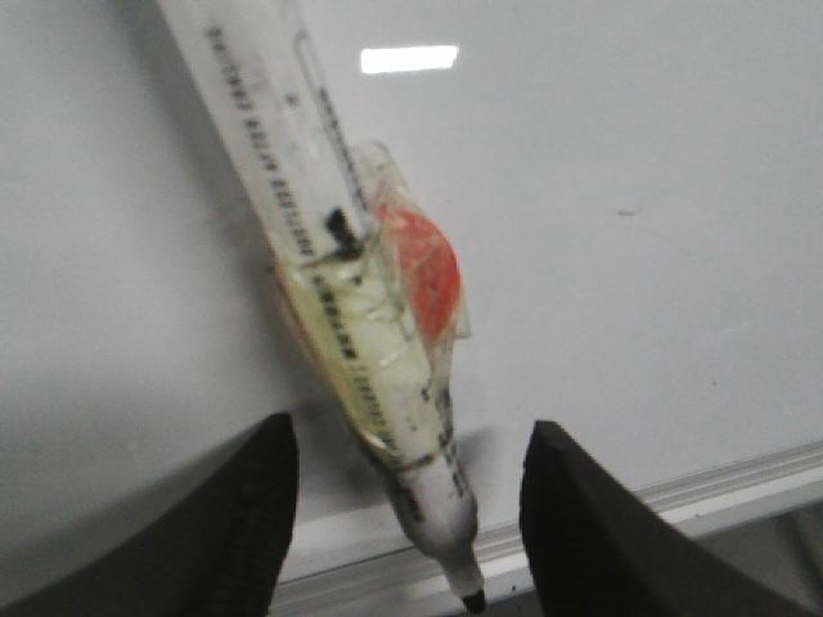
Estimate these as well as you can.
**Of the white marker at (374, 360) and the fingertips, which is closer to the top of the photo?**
The white marker at (374, 360) is closer to the top edge than the fingertips.

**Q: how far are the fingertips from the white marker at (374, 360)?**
Close to 0.033 m.

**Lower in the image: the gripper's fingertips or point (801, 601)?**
Point (801, 601) is lower in the image.

